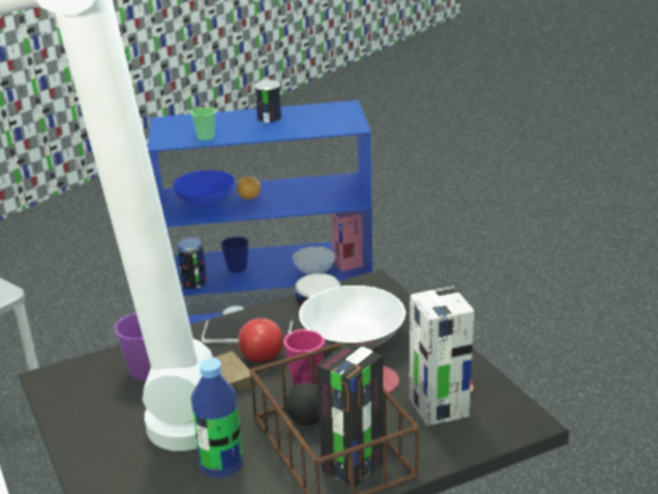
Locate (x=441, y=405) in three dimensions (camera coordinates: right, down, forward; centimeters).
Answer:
(17.3, 24.4, 151.8)

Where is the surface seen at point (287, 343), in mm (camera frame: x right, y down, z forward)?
(-67, 159, 1602)

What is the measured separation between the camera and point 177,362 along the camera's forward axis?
56.83 inches

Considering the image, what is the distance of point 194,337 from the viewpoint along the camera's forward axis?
1.773m

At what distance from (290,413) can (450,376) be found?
9.94 inches

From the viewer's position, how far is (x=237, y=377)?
1.618 m

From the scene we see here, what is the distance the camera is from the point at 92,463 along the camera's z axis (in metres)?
1.471

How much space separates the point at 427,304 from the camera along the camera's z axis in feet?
4.827

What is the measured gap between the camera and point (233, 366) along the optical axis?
5.404 ft

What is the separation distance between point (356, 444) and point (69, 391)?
54.6 cm

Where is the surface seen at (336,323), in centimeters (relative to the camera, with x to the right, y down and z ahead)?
(1.4, 13.8, 178.7)

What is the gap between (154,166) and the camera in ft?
9.551

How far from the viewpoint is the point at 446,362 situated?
1482 millimetres

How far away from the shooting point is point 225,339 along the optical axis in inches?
68.76
